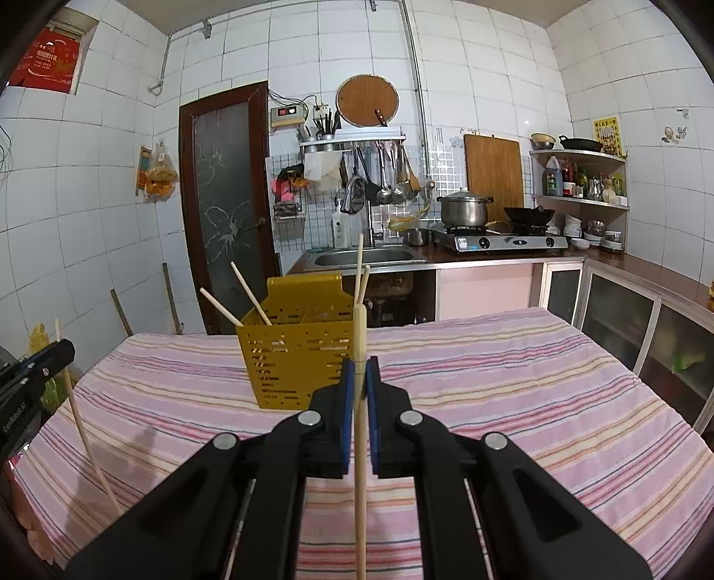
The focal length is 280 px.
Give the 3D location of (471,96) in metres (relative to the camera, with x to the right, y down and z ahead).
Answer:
(0.741, -1.285, 1.347)

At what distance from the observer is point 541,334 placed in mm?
440

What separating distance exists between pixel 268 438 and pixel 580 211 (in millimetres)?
2284

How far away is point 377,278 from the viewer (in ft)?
3.84

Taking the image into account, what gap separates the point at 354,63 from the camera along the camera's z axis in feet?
4.14

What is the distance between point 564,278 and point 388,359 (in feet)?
4.15

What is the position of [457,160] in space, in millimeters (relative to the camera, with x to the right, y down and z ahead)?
(614, -815, 1481)

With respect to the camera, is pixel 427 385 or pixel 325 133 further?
pixel 325 133

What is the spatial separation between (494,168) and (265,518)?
6.204ft

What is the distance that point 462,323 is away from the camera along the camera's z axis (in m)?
0.53

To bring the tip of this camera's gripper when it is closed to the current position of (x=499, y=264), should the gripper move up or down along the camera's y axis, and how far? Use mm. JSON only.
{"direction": "up", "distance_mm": 159}

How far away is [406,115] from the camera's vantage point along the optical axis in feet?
4.55

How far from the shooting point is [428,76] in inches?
51.19

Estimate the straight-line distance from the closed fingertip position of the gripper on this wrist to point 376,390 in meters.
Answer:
0.04

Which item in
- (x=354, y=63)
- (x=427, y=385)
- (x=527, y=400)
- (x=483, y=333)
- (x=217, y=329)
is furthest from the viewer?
(x=217, y=329)

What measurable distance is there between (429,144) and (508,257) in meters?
0.84

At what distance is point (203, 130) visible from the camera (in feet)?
4.46

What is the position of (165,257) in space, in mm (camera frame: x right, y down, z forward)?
(-1352, -252, 1582)

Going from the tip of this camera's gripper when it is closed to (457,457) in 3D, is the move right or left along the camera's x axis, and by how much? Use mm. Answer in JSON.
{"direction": "right", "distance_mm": 24}

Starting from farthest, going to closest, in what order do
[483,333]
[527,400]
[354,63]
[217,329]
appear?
1. [217,329]
2. [354,63]
3. [483,333]
4. [527,400]

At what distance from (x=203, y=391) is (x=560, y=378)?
554mm

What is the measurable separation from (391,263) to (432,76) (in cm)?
131.5

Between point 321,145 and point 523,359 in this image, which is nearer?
point 523,359

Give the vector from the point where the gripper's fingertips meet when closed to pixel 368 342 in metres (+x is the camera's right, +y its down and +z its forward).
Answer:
(0.018, 0.053, 0.362)

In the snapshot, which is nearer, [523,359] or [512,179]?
[523,359]

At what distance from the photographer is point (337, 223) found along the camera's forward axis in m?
1.52

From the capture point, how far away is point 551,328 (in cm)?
45.3
